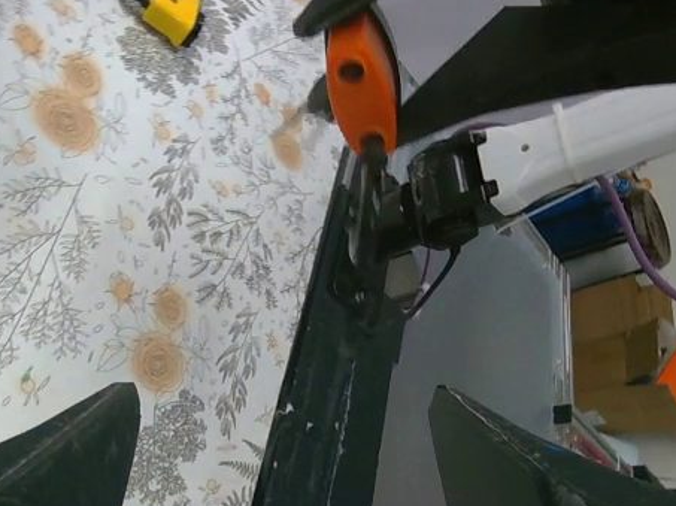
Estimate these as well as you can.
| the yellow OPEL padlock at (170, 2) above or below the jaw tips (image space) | above |
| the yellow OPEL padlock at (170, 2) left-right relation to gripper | left |
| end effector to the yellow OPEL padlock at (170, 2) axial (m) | 0.39 |
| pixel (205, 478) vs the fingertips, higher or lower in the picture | lower |
